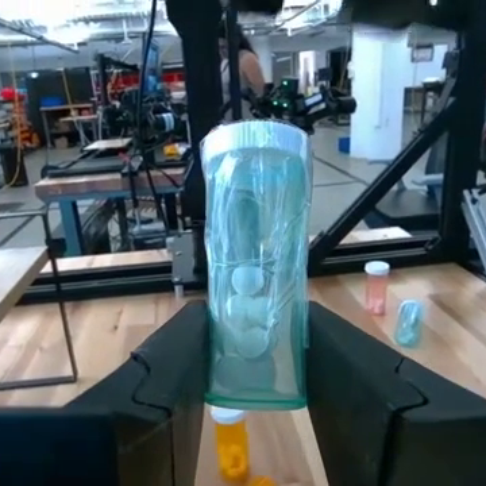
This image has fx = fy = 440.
gripper translation to the white ribbed cap at [249, 134] ... Left by 0 centimetres, up by 5 centimetres, forward by 0 centimetres
distance from fingertips to the orange bottle at [231, 429] ... 23 centimetres
fingertip advance needed to reach the pink bottle at [377, 269] ... 39 centimetres
the pink bottle at [377, 269] offset from gripper (L/R) ... Right by 18 centimetres
